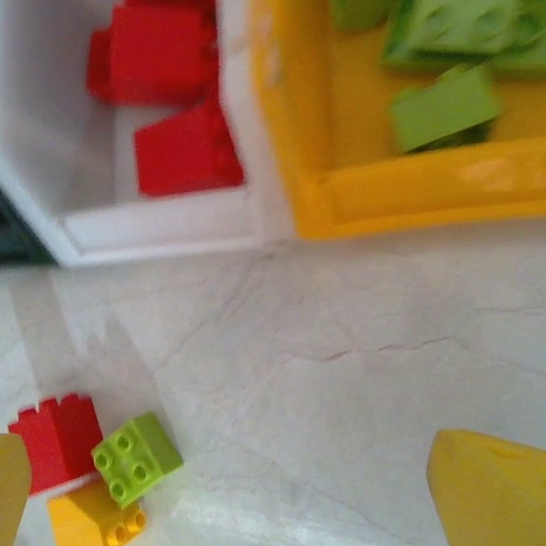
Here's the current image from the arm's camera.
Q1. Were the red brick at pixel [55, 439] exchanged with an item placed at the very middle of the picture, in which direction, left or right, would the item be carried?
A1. Left

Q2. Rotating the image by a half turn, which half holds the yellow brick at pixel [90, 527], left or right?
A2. Right

